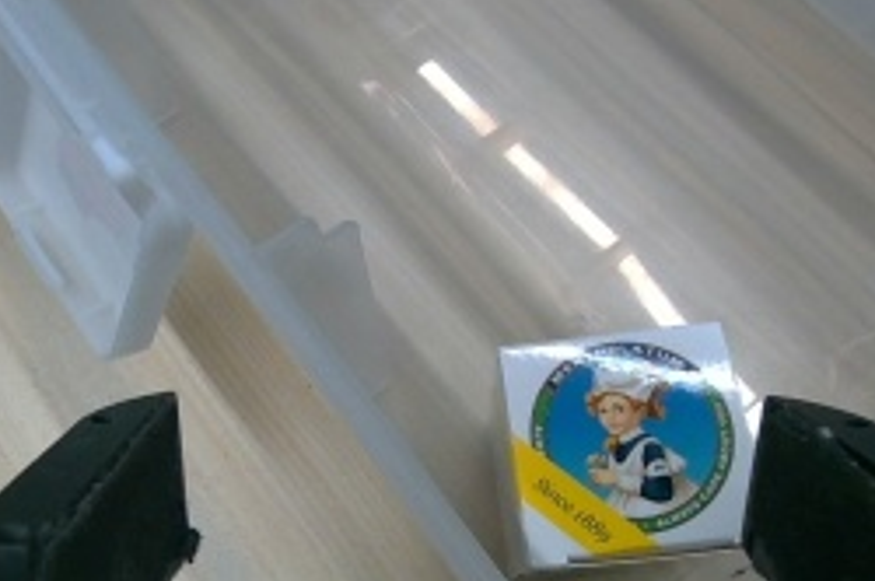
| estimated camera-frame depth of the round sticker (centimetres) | 14.7 |
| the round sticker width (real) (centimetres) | 3.7 |
